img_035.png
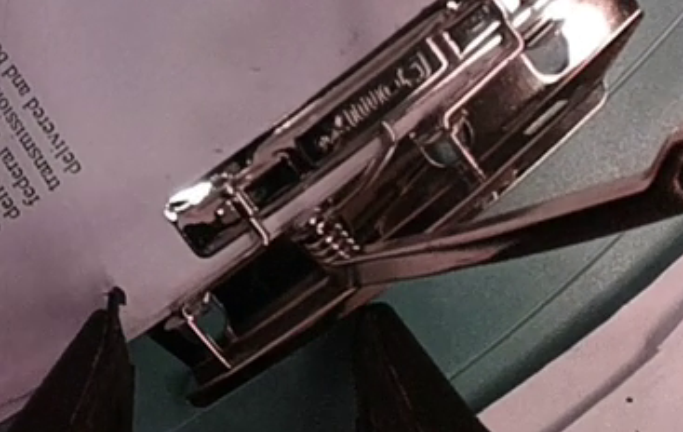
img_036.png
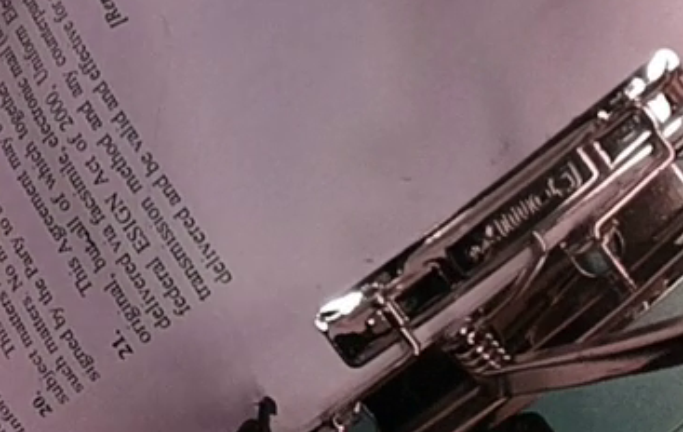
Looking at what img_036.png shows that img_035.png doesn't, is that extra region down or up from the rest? Up
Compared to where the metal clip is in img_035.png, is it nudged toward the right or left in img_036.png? Right
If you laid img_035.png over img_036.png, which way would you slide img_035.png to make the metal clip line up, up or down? Down
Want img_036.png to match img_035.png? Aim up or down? Down
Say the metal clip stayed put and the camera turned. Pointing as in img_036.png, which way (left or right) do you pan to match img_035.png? Right
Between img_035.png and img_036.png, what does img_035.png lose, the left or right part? Left
